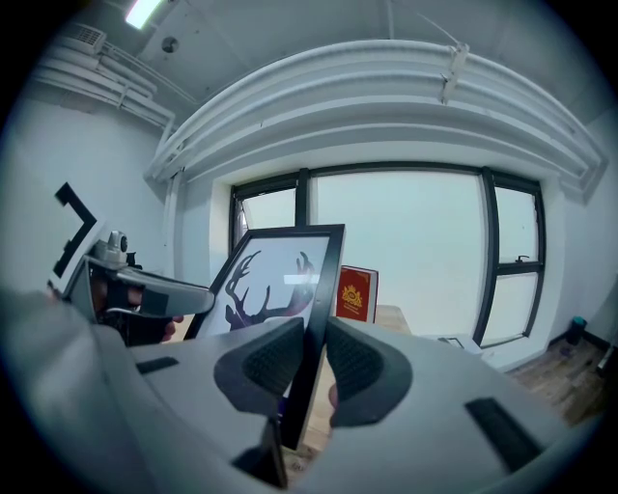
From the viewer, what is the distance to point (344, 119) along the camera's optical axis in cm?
83.2

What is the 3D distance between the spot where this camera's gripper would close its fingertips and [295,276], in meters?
0.040

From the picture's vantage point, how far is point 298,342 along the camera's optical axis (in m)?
0.095

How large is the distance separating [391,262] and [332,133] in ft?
3.550

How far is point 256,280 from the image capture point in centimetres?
14.6

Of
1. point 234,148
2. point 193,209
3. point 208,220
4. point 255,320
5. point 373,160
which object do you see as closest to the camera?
point 255,320

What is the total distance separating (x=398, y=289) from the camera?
1057mm

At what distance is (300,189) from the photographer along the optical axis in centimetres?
124.3

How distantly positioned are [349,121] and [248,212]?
1378 millimetres

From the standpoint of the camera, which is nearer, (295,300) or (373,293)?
(295,300)

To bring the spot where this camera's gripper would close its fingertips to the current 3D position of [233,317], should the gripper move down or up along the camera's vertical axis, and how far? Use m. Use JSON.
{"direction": "down", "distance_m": 0.021}

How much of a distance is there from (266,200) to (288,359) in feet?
5.225

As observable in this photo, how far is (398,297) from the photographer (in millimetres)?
1053

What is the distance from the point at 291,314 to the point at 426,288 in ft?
4.259

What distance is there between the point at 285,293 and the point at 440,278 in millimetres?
1345

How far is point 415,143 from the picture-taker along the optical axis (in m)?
0.724

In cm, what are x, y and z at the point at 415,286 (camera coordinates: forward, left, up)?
(100.8, -82.2, -33.2)

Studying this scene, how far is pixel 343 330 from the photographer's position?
0.085 m

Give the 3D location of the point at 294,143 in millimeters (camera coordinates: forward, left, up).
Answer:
(981, 144, 786)

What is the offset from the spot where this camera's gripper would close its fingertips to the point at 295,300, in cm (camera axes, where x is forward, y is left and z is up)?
(1.9, 0.9, 0.3)

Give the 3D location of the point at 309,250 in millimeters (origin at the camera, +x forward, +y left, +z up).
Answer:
(150, 4, -6)

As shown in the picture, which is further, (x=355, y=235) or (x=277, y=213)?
(x=277, y=213)

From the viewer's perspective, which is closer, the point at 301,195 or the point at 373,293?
the point at 373,293

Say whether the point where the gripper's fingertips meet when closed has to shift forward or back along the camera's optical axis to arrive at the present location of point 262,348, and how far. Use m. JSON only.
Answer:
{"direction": "back", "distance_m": 0.047}

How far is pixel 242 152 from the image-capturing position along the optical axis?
3.746ft

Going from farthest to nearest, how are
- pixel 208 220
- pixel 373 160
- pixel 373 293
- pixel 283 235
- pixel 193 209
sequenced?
pixel 193 209, pixel 208 220, pixel 373 160, pixel 373 293, pixel 283 235

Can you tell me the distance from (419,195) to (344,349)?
133.7 centimetres
